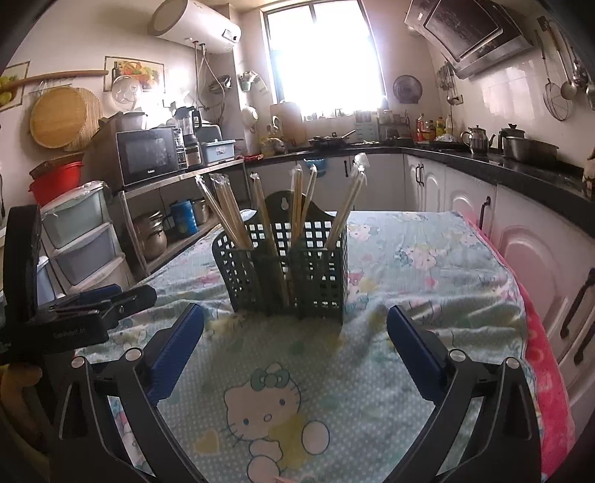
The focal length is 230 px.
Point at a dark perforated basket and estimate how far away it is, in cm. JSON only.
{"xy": [315, 272], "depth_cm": 27.3}
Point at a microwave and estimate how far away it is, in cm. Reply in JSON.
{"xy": [125, 158], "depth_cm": 76.2}
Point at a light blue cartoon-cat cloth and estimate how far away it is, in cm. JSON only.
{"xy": [308, 399], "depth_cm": 19.1}
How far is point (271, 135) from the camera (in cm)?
196.3
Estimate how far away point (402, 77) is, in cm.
156.5
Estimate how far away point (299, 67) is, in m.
1.904
